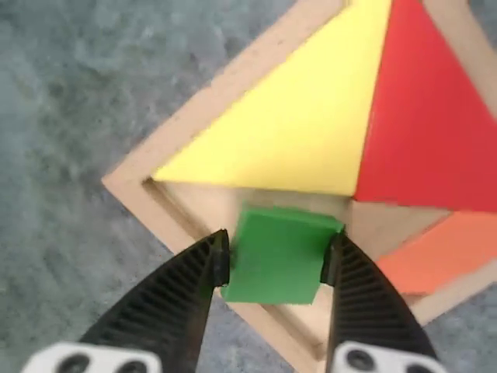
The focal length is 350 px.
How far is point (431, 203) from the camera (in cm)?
12.2
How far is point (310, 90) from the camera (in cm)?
11.4
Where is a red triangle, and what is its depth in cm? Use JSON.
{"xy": [419, 131], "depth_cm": 11.5}
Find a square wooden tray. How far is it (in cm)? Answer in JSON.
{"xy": [224, 93], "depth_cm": 11.6}
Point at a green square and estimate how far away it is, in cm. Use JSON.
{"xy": [276, 260], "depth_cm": 12.9}
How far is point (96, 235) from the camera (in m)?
0.149
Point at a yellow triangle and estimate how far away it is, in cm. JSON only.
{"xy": [304, 131], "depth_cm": 11.8}
